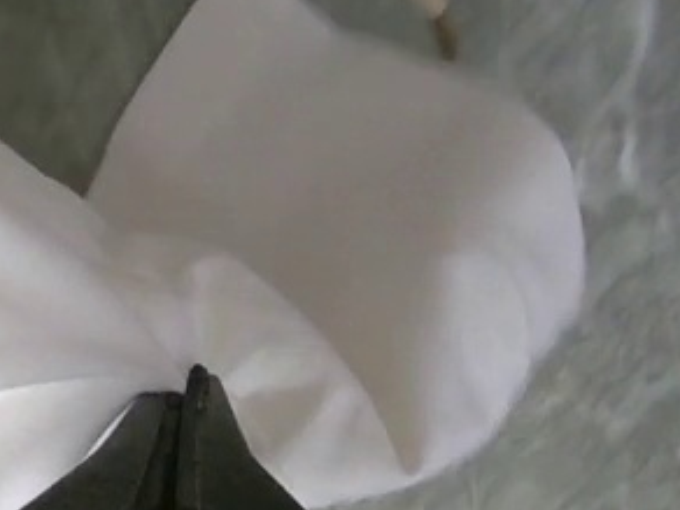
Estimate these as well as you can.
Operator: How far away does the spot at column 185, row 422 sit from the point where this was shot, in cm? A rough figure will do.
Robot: roughly 12 centimeters
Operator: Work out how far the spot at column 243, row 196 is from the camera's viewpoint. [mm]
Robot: roughly 248 millimeters
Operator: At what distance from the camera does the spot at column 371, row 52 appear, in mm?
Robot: roughly 255 millimeters
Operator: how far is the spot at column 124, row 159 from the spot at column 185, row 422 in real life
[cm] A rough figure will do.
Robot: roughly 14 centimeters
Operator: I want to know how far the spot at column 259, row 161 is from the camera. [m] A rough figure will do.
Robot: roughly 0.25 meters
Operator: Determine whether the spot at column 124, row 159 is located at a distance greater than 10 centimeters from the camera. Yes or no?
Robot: yes
